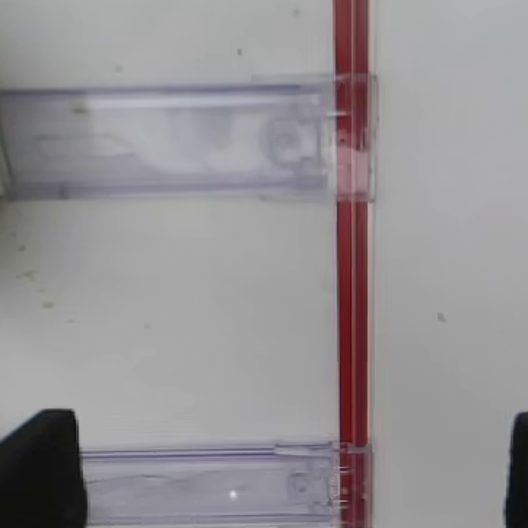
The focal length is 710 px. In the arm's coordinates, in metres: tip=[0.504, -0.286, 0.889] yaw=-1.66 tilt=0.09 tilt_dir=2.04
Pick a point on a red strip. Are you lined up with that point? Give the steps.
Red strip: pixel (350, 234)
Spot straight below the gripper: (324, 215)
Error right in the picture ~ 0.009 m
Error up in the picture ~ -0.006 m
Picture right, in the arm's axes = (cos(yaw), sin(yaw)) = (cos(-1.66), sin(-1.66)) = (-0.089, -0.996)
Picture up, in the arm's axes = (-sin(yaw), cos(yaw)) = (0.996, -0.089)
Move = error right * picture right + error up * picture up = 0.009 * (-0.089, -0.996) + (-0.006) * (0.996, -0.089) = (-0.007, -0.008) m
New position = tip + move = (0.504, -0.286) + (-0.007, -0.008) = (0.497, -0.294) m
Length of the move = sqrt((-0.007)**2 + (-0.008)**2) = 0.011 m
Lined up (within 0.02 m)? 0.011 < 0.02, so yes
